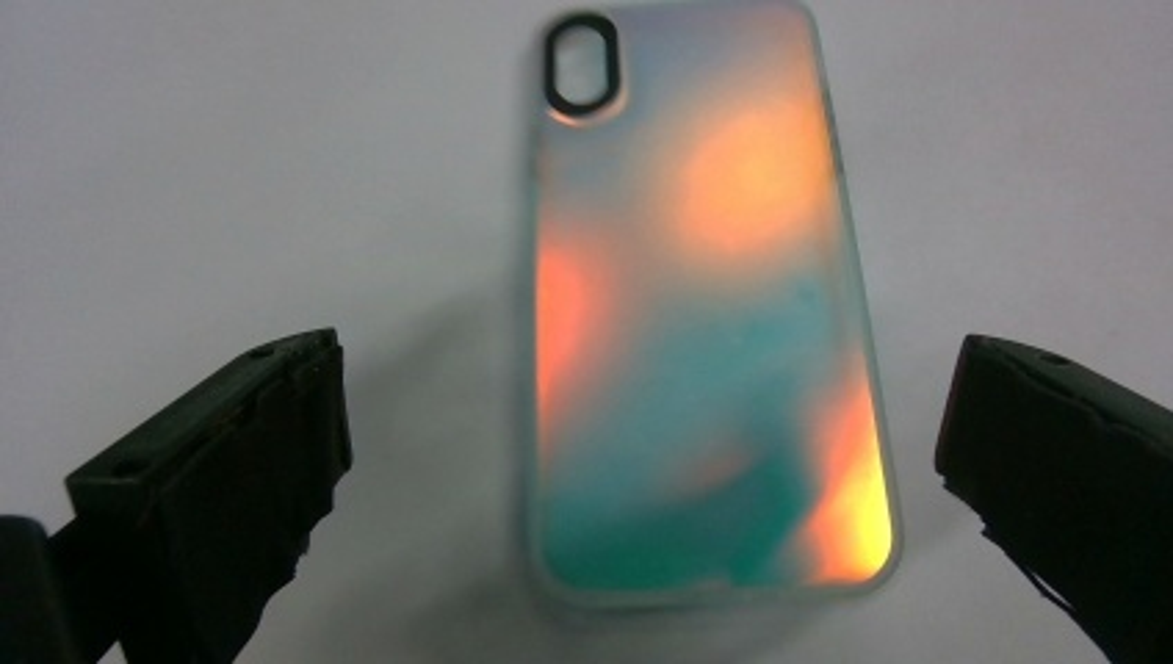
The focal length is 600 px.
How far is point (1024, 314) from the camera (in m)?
0.140
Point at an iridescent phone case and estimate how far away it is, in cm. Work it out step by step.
Location: (709, 493)
Edges: (535, 315), (861, 287)
Apparent span = √((861 − 535)² + (315 − 287)²) = 327 px
Physical span ≈ 7.9 cm
Distance from the camera = focal length × physical span ÷ apparent span = 600 × 7.9 ÷ 327 = 14.5 cm
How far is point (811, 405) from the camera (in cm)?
13.7
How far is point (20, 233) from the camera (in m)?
0.165
